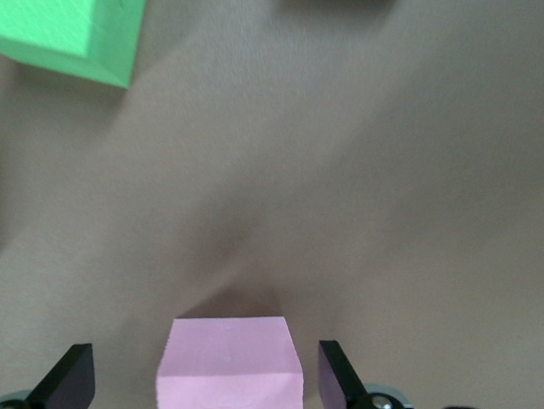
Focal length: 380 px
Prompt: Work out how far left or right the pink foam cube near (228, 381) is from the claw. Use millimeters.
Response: right by 10 mm

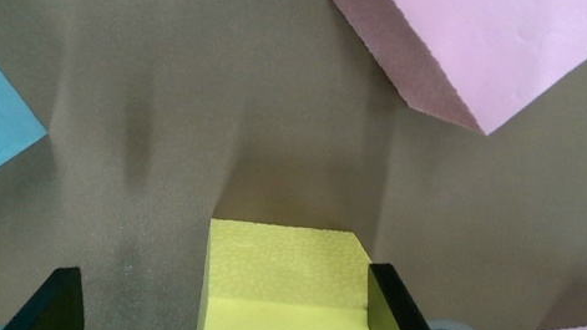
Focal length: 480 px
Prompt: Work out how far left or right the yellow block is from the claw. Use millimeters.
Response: right by 19 mm

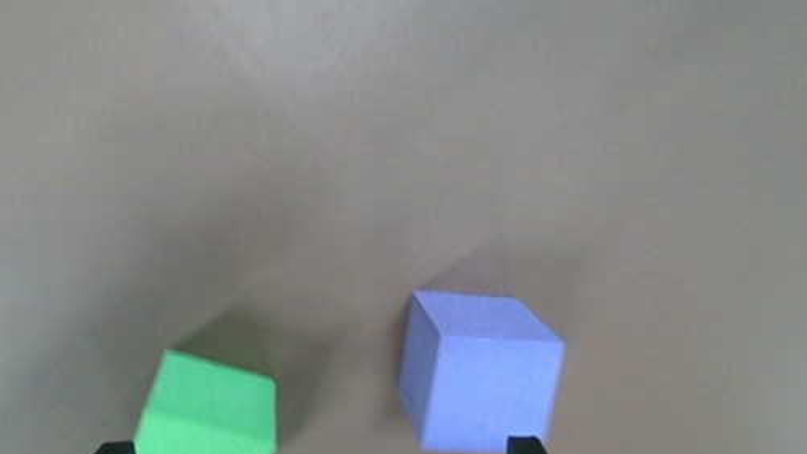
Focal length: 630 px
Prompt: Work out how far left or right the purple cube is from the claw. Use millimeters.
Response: right by 66 mm

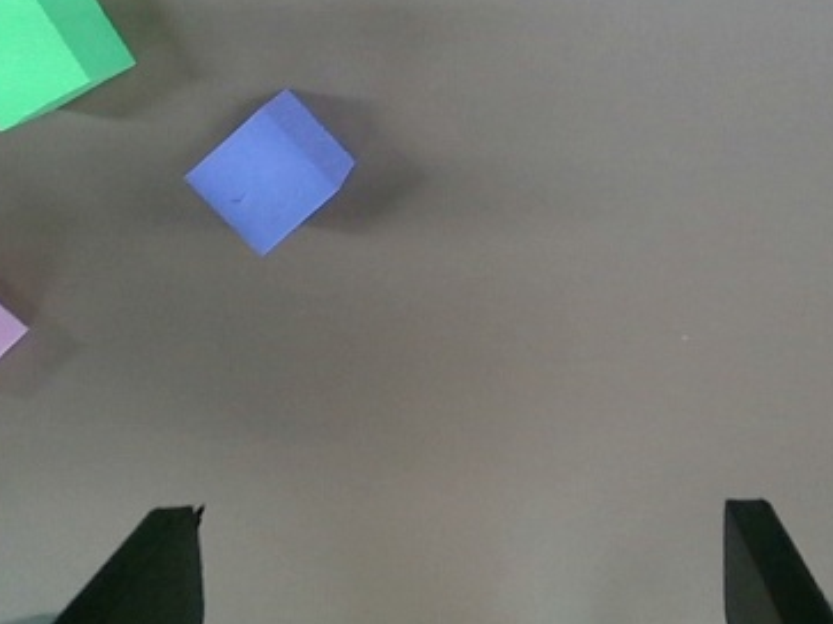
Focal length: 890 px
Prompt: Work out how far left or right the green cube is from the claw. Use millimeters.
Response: left by 240 mm

